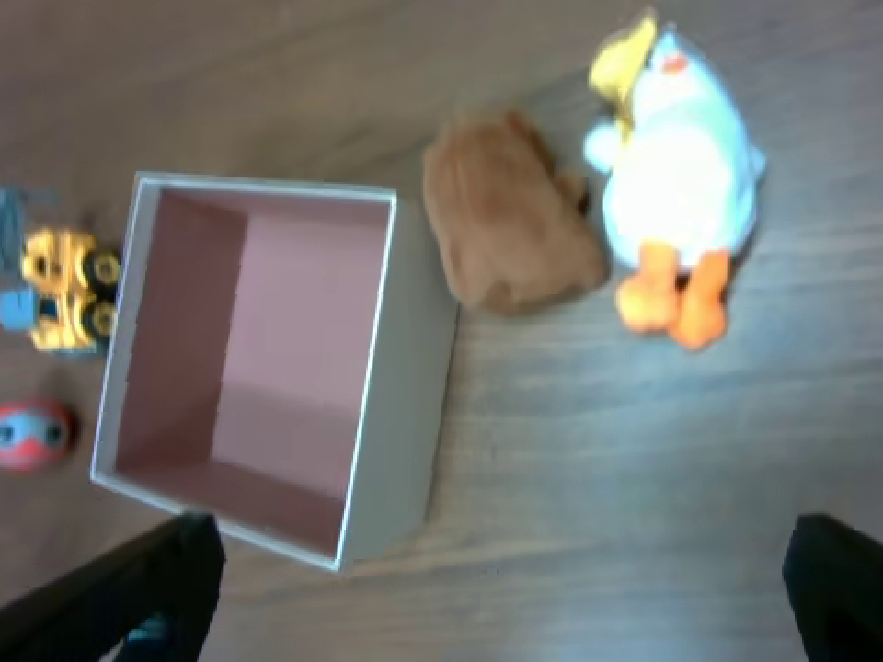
Horizontal and vertical move so the jaws point at the duck near column 674, row 149? A rough figure will do. Don't use digits. right eight centimetres / up three centimetres
Work out how far left or right the container near column 286, row 337 is from the claw. A rough figure will do. Don't use digits. left fifteen centimetres
Please estimate how far the container near column 286, row 337 lies ahead of the gripper tips along its pointing axis. A rough figure will do. Don't use digits. thirty-two centimetres
Question for the scene: gripper goes 9.9 centimetres ahead in its facing direction — is the duck near column 674, row 149 still beyond it? True or false? true
